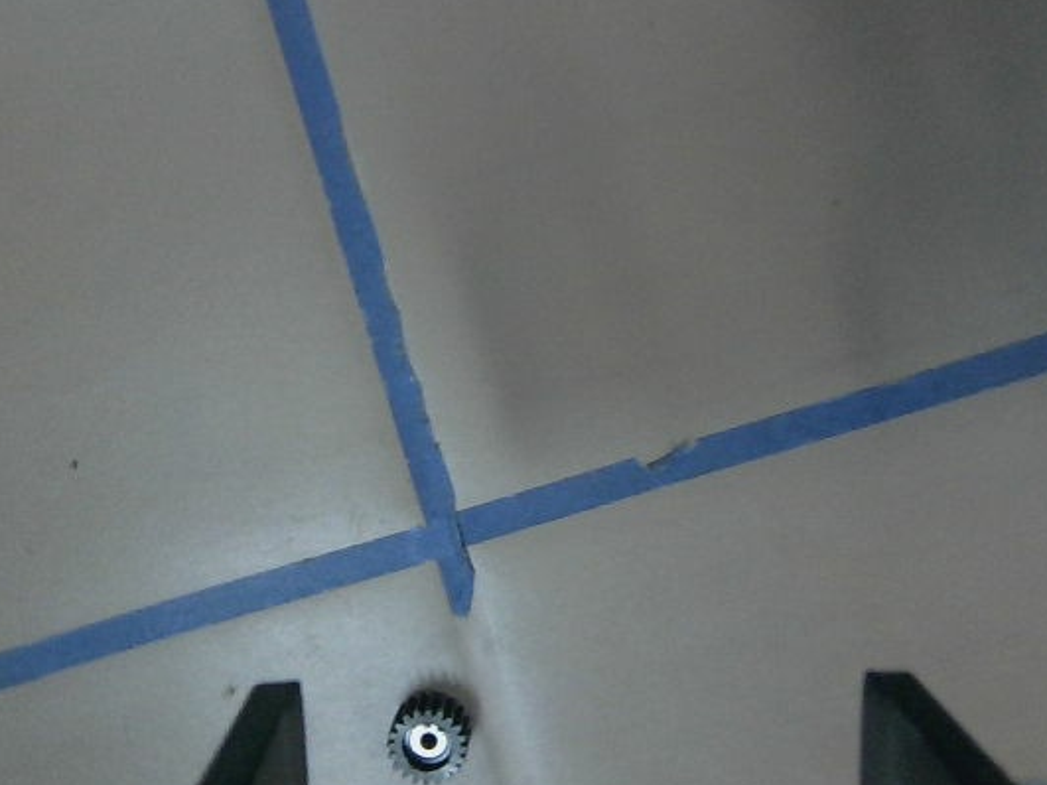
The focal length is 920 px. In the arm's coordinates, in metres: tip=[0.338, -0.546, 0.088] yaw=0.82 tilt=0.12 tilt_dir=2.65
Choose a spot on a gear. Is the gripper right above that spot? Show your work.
Gear: at (428, 742)
Where the gripper would land: (563, 580)
Offset right in the picture ≈ -0.038 m
Offset up in the picture ≈ -0.043 m
Picture right, in the arm's axes = (cos(yaw), sin(yaw)) = (cos(0.82), sin(0.82)) = (0.682, 0.731)
Picture up, in the arm's axes = (-sin(yaw), cos(yaw)) = (-0.731, 0.682)
Move = offset right × picture right + offset up × picture up = -0.038 × (0.682, 0.731) + (-0.043) × (-0.731, 0.682) = (0.006, -0.057) m
New position = tip + move = (0.338, -0.546) + (0.006, -0.057) = (0.344, -0.603) m
Length of the move = √(0.006² + (-0.057)²) = 0.057 m
Lined up (within 0.02 m)? 0.057 ≥ 0.02, so no
